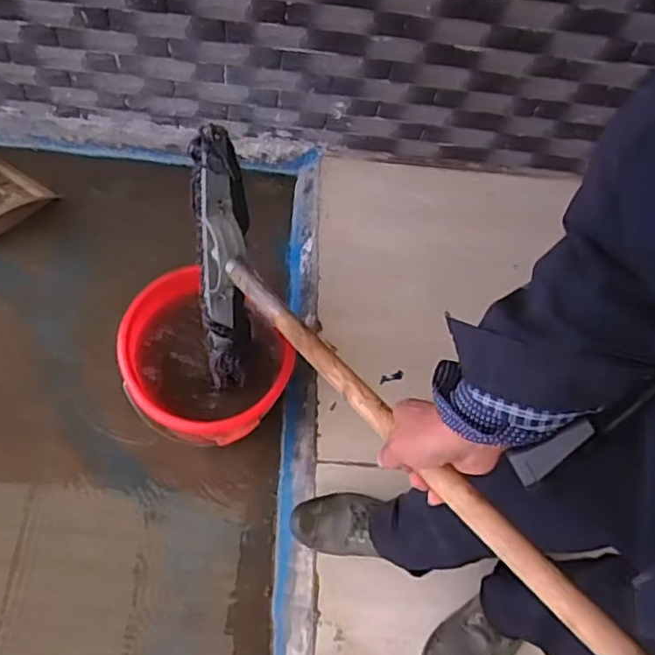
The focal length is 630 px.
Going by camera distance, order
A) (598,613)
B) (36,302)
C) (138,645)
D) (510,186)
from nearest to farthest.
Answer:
(598,613)
(138,645)
(36,302)
(510,186)

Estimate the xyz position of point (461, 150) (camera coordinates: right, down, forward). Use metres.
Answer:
(0.346, -0.474, 1.605)

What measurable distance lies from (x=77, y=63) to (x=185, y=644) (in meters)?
1.186

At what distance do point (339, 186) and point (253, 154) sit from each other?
0.249m

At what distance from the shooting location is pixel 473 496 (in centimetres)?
57.8

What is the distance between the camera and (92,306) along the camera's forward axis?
4.586 feet

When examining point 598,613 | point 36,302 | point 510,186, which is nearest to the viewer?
point 598,613

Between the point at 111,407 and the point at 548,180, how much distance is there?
1.217m

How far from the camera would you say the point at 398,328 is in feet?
4.752

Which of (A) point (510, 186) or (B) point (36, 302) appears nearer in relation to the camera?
(B) point (36, 302)

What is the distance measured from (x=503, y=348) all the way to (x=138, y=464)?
96.4cm

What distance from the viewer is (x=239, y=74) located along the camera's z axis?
135.2cm

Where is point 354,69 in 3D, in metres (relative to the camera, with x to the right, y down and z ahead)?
(0.058, -0.587, 1.345)

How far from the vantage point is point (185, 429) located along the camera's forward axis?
105.9 cm

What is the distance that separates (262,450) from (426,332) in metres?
0.448

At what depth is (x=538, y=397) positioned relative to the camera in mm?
471

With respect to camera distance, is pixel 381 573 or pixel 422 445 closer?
pixel 422 445

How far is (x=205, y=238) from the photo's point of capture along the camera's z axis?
85.7 cm

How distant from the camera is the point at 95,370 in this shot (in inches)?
53.27

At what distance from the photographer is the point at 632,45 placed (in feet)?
4.258

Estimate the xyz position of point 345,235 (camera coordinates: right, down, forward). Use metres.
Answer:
(0.040, -0.234, 1.512)

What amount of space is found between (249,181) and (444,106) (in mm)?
538

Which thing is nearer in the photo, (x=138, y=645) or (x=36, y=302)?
(x=138, y=645)
